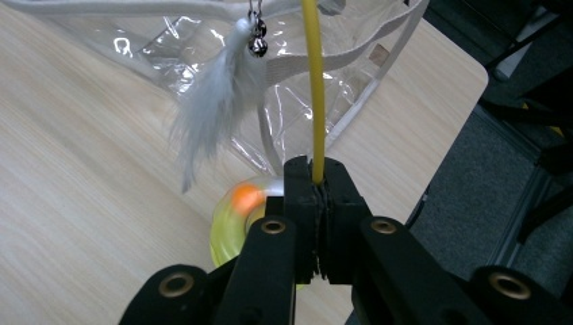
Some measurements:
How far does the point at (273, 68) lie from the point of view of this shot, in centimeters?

Roughly 18 centimeters from the viewpoint.

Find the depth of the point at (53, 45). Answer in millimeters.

The point at (53, 45) sits about 320 millimeters away.

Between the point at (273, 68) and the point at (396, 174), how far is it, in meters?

Estimated: 0.23 meters.

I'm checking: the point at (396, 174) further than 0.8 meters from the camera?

no

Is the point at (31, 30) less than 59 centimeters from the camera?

yes

